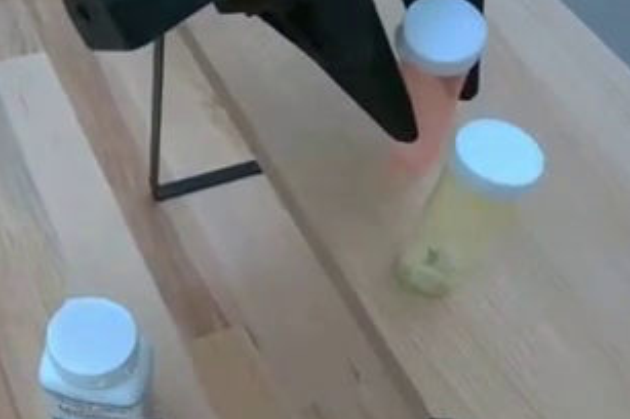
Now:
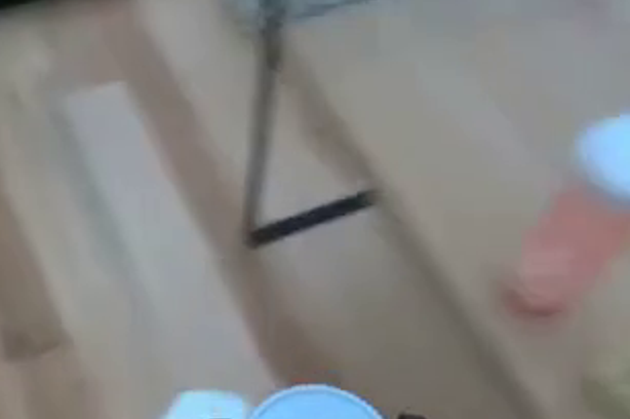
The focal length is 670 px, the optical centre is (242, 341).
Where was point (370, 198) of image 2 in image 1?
[259, 164]
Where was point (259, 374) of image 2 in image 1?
[154, 310]
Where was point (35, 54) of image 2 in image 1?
out of view
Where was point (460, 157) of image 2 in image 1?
[309, 95]
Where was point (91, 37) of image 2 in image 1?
[16, 12]
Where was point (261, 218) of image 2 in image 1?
[163, 176]
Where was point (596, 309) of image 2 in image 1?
[408, 214]
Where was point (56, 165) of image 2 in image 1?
out of view
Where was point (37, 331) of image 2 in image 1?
out of view
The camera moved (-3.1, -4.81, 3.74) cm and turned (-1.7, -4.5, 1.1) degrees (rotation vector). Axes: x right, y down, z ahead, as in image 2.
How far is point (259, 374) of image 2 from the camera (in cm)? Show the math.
Same point in image 1: (154, 310)
Lens distortion: small
With the camera's turn undone = (154, 310) rotated by (1.7, 4.5, -1.1) degrees = (206, 292)
Shift in y = 292 - 374 = -82 px
Pixels from centre = 292 - 341 = -49 px
Depth = (focal length * move down - pixels from centre * move ahead) / shift = (670 * (-4.81) - (-49) * 3.74) / (-82) = (-3222.7 - (-183.26)) / (-82) = -3039.44 / (-82) = 37.1 cm
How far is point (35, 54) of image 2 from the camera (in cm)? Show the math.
Same point in image 1: out of view, so can't triangulate
Depth ~ 47.8 cm
